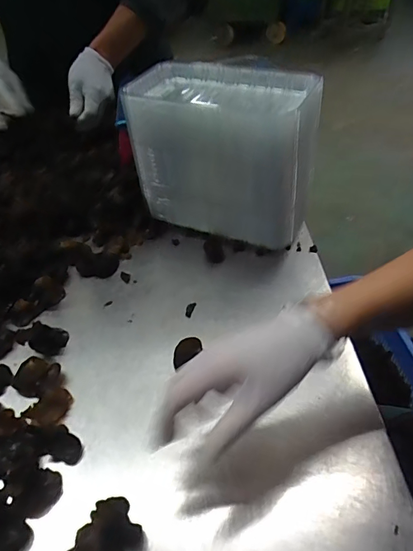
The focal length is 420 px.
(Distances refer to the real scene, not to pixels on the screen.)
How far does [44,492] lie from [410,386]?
1.01 m

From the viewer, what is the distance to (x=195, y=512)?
0.36 metres

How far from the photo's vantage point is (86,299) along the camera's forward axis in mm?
567

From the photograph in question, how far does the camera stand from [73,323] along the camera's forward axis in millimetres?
535

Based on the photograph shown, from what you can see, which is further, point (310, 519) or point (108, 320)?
point (108, 320)

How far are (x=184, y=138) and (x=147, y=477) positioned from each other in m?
0.38

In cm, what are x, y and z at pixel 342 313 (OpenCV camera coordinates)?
(11.1, 3.1, 34.2)

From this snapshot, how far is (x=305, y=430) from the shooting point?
1.362ft

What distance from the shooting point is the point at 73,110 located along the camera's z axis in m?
0.82

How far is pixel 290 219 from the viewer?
575mm

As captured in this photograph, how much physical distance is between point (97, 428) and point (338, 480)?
23.8cm

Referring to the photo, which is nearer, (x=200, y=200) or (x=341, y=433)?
(x=341, y=433)

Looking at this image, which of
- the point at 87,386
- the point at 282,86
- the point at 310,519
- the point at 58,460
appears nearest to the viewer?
the point at 310,519

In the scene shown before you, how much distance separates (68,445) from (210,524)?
157 mm

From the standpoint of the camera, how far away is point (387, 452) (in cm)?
39.9

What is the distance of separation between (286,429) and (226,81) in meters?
0.47

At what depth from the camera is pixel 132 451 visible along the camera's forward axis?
0.41 metres

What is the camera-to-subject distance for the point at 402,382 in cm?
111.7

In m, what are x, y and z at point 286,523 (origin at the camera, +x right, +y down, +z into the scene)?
(0.068, 0.212, 0.356)

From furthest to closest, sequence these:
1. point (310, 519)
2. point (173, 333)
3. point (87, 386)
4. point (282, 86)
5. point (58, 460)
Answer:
point (282, 86)
point (173, 333)
point (87, 386)
point (58, 460)
point (310, 519)

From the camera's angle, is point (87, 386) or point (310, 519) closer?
point (310, 519)

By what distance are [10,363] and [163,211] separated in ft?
0.98

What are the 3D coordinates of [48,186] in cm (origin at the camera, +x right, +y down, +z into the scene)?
(-25.3, -14.2, 68.1)
